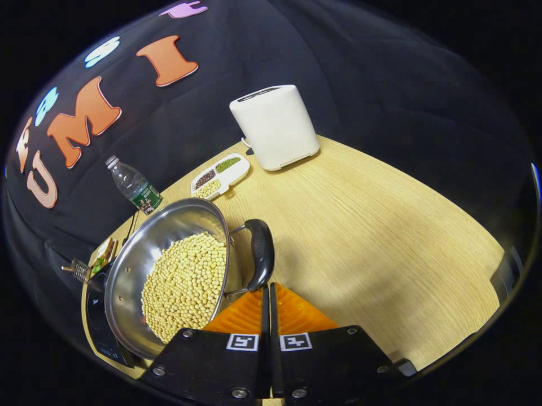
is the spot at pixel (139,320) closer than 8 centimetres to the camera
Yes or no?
no
